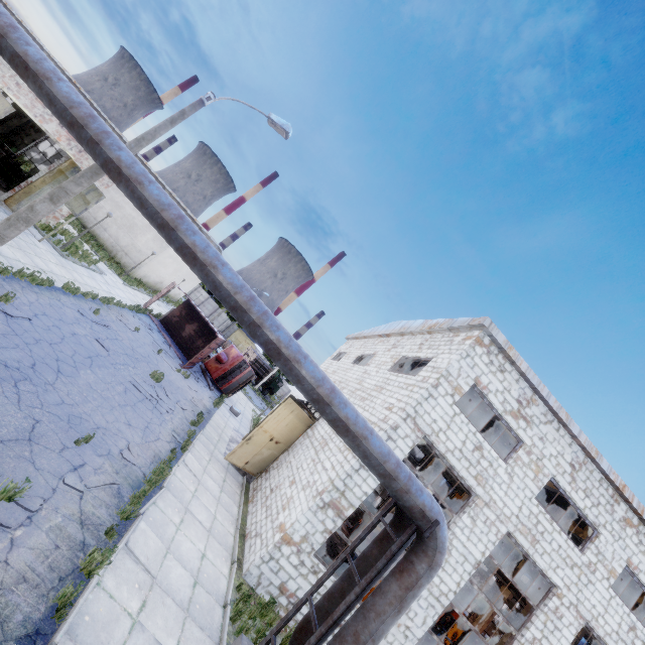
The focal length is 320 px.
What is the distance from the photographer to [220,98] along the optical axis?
10.5 m

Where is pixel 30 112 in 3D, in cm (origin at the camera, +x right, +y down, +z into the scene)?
(-1230, -886, 1359)

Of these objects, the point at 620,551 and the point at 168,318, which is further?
the point at 168,318

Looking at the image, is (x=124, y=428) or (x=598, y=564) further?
(x=598, y=564)

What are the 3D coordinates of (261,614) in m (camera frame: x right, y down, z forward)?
(-1.65, 7.90, 8.73)

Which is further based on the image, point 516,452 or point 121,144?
point 516,452

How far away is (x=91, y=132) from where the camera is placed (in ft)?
17.7

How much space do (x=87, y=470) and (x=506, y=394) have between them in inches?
499

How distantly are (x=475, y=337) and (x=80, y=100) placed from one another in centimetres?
1210

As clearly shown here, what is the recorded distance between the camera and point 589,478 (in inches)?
467

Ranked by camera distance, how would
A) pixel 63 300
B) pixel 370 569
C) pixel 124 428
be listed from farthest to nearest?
pixel 63 300 > pixel 124 428 > pixel 370 569

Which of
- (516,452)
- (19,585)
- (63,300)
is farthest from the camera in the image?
(63,300)

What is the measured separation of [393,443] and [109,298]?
667 inches

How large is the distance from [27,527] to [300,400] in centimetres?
1296

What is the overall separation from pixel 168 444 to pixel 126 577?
585 centimetres

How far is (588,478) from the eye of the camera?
466 inches

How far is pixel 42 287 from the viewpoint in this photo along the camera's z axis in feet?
41.9

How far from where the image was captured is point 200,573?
26.5 feet

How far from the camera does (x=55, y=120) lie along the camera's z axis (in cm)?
1459

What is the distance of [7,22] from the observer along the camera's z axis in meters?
5.32

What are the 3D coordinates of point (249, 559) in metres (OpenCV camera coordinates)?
(-2.26, 7.34, 9.97)

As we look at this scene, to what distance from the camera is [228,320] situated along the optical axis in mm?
63969

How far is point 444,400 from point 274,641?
7826mm
